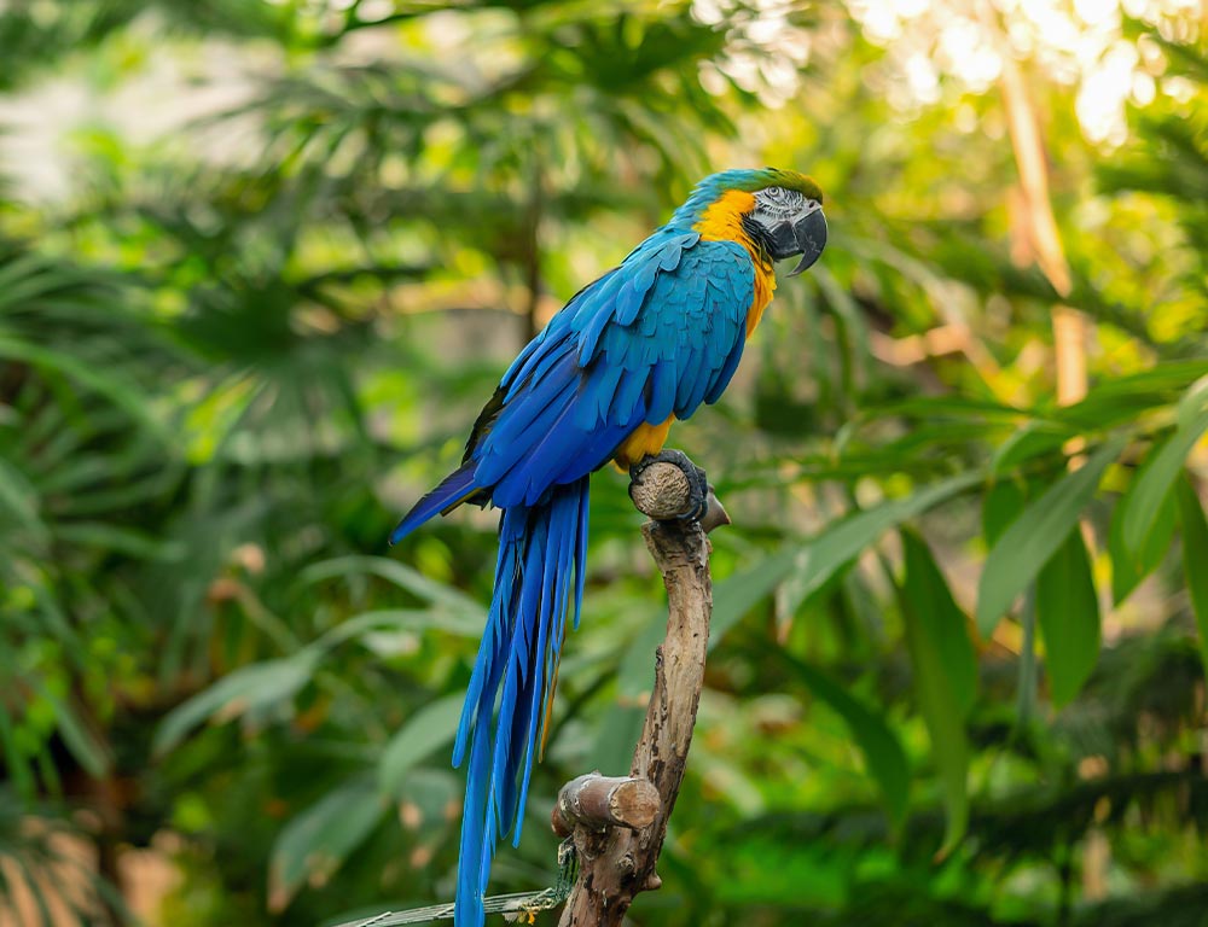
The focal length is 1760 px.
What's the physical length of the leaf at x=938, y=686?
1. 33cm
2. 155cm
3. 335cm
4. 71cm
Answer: 1. 33cm
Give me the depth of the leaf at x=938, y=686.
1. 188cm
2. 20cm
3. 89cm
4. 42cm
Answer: 1. 188cm
